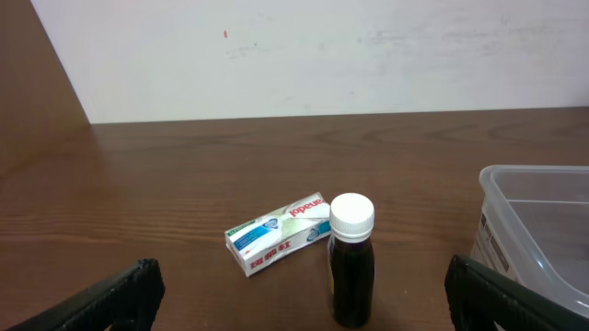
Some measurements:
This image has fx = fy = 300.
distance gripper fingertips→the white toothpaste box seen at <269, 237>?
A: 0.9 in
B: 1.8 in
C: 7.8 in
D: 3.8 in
C
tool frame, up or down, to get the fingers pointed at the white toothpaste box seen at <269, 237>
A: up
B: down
B
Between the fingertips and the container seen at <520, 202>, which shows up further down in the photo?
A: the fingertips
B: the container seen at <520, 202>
A
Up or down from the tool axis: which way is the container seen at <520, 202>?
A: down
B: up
A
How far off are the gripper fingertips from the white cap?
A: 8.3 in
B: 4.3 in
B
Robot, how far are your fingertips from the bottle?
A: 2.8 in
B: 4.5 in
B
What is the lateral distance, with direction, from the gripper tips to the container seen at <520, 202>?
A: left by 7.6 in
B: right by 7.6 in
B
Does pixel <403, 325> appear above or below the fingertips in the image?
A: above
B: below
B
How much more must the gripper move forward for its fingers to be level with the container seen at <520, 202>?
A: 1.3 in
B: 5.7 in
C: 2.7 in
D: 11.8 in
B
